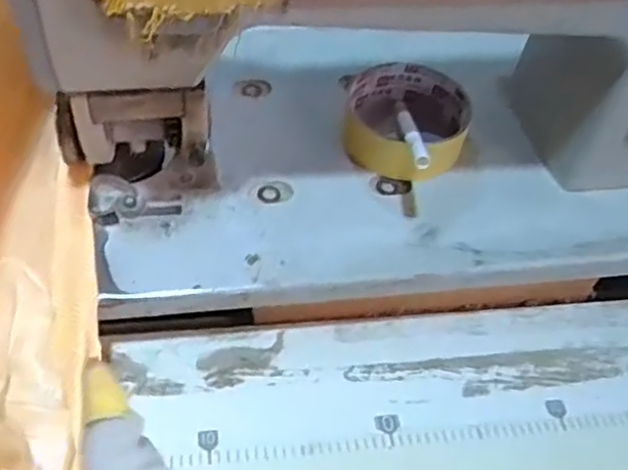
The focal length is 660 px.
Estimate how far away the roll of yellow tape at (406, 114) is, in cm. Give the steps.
Edges: (343, 119), (471, 119)
Real size: about 8.4 cm
Size in the image = 471 - 343 = 128 px
Depth = focal length * real size / size in the image = 660 * 8.4 / 128 = 43.3 cm
